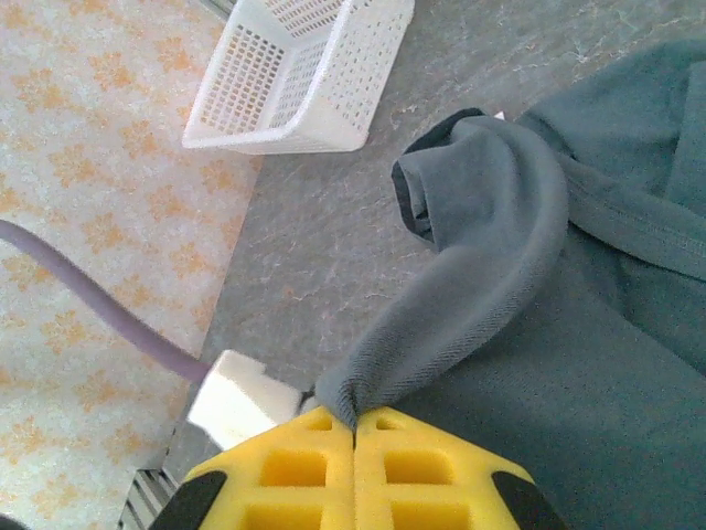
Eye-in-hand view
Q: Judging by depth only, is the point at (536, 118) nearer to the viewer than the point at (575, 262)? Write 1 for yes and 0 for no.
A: 0
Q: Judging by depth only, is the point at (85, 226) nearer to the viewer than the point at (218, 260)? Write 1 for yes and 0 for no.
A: 1
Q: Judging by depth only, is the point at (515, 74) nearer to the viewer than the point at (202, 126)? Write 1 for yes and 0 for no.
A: 1
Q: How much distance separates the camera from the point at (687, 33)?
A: Roughly 27.4 cm.
